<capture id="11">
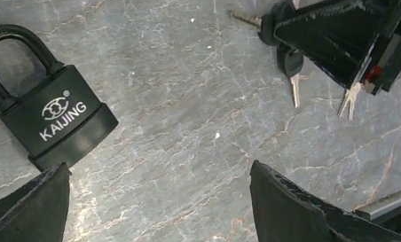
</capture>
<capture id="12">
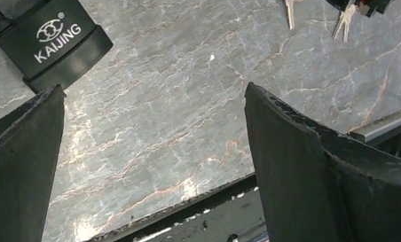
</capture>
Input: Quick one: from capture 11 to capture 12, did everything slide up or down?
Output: Up.
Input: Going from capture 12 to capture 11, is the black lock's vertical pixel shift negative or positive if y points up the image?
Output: Negative.
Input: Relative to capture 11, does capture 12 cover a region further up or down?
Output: Down.
